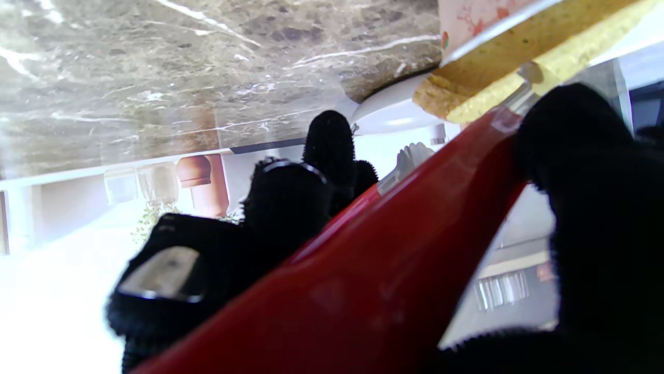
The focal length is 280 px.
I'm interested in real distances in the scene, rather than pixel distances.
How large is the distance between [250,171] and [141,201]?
27.4 centimetres

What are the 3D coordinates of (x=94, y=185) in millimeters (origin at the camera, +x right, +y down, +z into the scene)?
(-542, -2, 666)

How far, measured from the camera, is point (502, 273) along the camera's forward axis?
819 millimetres

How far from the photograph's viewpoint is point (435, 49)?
0.965 ft

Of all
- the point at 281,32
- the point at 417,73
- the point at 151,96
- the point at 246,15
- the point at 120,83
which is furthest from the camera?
the point at 417,73

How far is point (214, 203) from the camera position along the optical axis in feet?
2.38

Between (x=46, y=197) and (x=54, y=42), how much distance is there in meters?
0.70

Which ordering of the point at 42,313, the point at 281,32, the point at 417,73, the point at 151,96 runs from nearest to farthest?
the point at 281,32 < the point at 151,96 < the point at 417,73 < the point at 42,313

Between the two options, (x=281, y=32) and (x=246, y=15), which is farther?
(x=281, y=32)

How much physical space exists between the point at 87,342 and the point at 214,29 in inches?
31.96

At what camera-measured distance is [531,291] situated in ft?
2.72

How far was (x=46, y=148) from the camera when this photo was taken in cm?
39.6

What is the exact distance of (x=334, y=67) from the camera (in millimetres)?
292

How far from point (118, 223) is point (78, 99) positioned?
1.741 ft

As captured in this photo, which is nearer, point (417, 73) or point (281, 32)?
point (281, 32)

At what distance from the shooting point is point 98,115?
30.9cm

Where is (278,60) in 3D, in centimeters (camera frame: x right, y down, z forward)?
(-4.0, -11.3, 25.6)

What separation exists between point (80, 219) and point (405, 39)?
2.656 feet

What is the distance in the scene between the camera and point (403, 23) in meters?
0.23

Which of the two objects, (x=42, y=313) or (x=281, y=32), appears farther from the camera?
(x=42, y=313)

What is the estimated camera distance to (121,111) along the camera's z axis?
31.4 cm

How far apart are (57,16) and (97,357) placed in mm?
796

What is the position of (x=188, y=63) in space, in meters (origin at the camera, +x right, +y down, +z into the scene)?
(-0.112, -0.102, 0.234)
